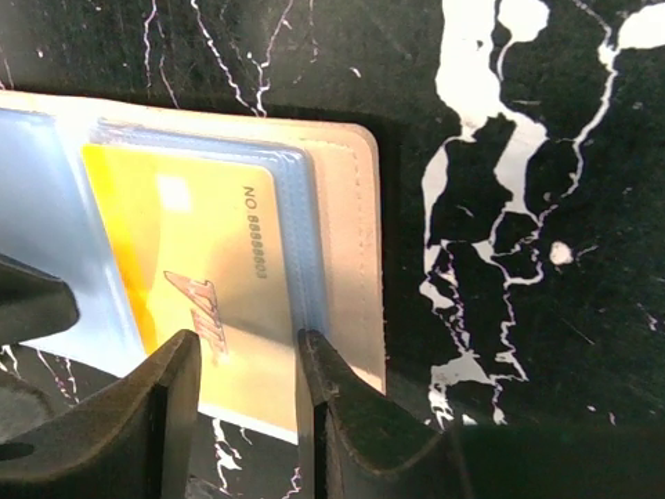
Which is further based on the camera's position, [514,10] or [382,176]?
[382,176]

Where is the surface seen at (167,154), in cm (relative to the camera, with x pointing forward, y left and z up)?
(13.6, 3.8, 2.2)

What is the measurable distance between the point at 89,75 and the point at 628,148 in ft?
0.402

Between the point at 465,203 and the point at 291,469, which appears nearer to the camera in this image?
the point at 465,203

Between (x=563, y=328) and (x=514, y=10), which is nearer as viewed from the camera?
(x=514, y=10)

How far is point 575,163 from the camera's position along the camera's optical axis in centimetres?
10.6

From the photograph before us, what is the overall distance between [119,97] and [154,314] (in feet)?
0.199

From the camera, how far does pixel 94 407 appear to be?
0.089m

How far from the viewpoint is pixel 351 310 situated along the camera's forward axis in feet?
0.459

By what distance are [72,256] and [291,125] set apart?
0.093 metres

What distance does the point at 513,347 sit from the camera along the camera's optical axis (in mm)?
131

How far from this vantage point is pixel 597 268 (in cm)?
11.4

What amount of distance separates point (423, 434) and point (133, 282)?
109 mm

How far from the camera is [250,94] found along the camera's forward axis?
0.426 feet

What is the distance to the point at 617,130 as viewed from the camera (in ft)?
0.331

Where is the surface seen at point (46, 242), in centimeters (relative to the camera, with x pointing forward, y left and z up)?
(18.0, 9.0, 0.2)

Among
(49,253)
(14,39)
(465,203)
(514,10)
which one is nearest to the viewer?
(514,10)

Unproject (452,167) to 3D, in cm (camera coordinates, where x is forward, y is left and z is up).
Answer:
(11.7, -2.2, 1.5)

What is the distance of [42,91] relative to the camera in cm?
16.1

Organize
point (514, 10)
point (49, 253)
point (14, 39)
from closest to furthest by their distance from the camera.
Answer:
1. point (514, 10)
2. point (14, 39)
3. point (49, 253)

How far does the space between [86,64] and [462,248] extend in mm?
103

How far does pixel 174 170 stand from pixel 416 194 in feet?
0.183

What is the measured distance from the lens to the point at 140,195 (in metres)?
0.146
